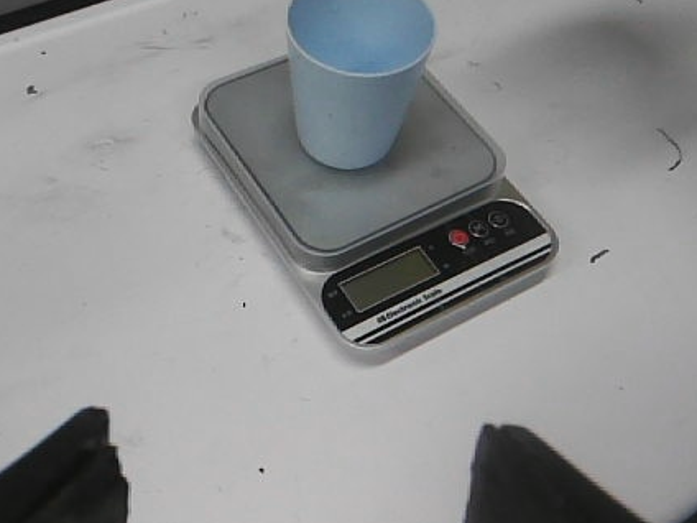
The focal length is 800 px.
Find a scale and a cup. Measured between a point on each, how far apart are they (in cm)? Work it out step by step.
Scale: pixel (403, 245), depth ~ 45.1 cm
Cup: pixel (360, 27), depth ~ 43.2 cm
Offset in the image plane ~ 11.8 cm
Depth offset = 45.1 - 43.2 = 1.9 cm
Distance = sqrt(offset in the image plane**2 + depth offset**2) = sqrt(11.8**2 + 1.9**2) = 12.0 cm
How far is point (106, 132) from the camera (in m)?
0.52
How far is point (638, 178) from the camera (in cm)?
52.0
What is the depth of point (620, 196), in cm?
51.0
